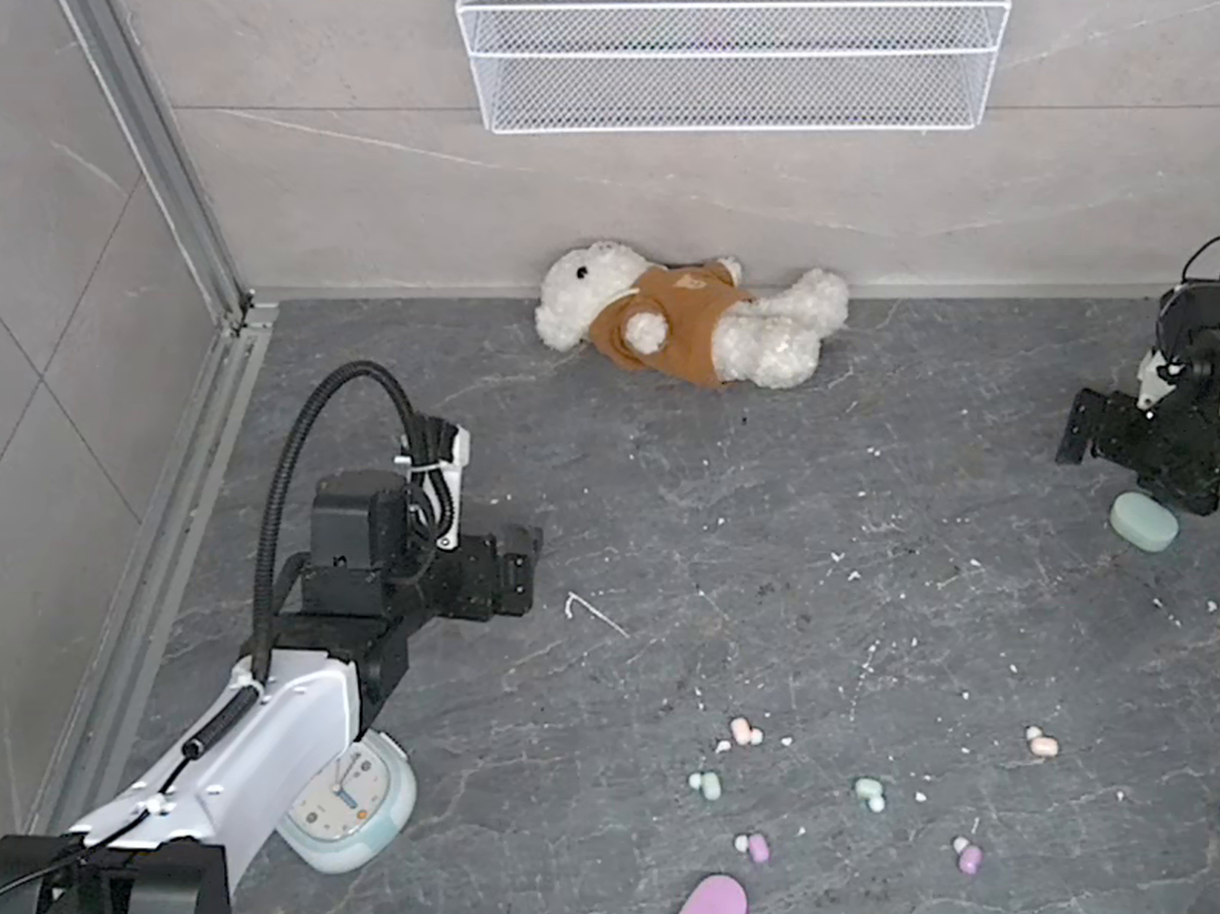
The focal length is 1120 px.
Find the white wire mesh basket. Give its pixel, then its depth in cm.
(735, 42), 95.9 cm
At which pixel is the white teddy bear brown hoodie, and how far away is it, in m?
(696, 317), 1.092 m
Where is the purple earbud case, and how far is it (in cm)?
(713, 913), 80.8 cm
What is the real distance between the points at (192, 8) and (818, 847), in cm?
89.8
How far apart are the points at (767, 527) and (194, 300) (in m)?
0.683
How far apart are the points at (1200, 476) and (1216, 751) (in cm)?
22.5
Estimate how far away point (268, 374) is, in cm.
117.5
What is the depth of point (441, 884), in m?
0.842
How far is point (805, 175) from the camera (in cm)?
115.5
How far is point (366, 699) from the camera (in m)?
0.629
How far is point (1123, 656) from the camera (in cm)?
96.5
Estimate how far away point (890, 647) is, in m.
0.968
